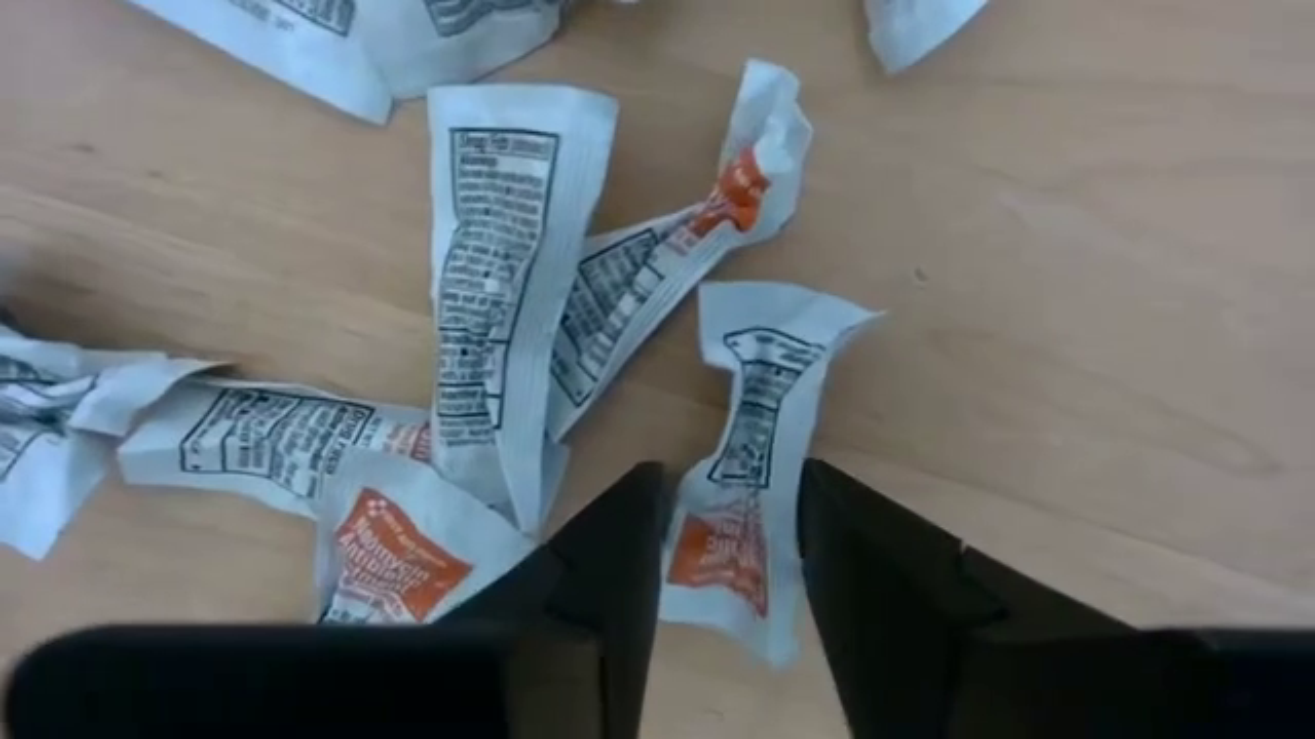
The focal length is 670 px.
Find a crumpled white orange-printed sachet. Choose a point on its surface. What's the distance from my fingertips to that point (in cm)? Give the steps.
Where the fingertips would meet: at (724, 487), depth ~ 10.9 cm
Crumpled white orange-printed sachet: at (744, 471), depth ~ 9.8 cm
Ahead = object depth - fingertip depth = 9.8 - 10.9 = -1.1 cm
Right of the fingertips ~ 0.2 cm
Down from the fingertips ~ -0.4 cm
Distance = sqrt(ahead**2 + right**2 + down**2) = sqrt((-1.1)**2 + 0.2**2 + (-0.4)**2) = 1.2 cm
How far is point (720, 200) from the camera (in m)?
0.094
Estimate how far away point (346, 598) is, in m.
0.107
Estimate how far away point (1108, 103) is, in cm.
9.3
